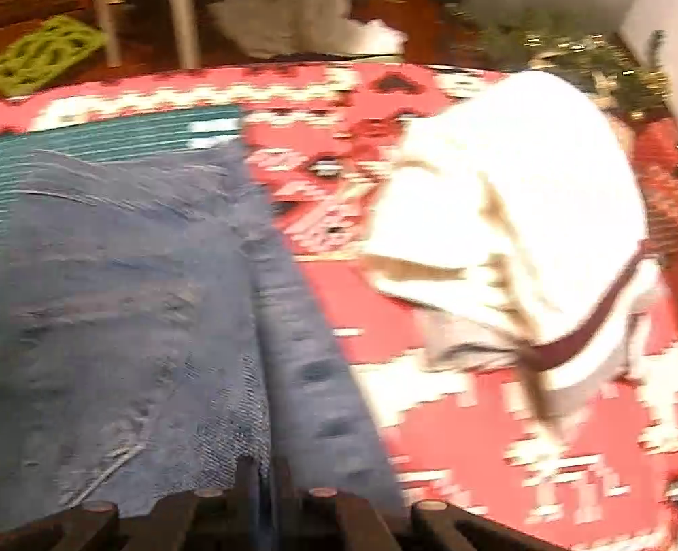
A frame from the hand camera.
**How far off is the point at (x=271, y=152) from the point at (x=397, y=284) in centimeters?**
14.1

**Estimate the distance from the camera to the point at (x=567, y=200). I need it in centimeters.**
24.7

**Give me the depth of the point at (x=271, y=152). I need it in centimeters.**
37.0

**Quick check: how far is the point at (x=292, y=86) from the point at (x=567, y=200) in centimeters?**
25.7

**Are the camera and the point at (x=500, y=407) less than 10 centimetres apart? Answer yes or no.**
no

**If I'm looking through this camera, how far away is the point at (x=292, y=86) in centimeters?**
41.2

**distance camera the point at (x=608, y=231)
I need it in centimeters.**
25.5

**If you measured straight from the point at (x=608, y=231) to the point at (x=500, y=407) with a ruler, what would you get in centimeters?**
12.3

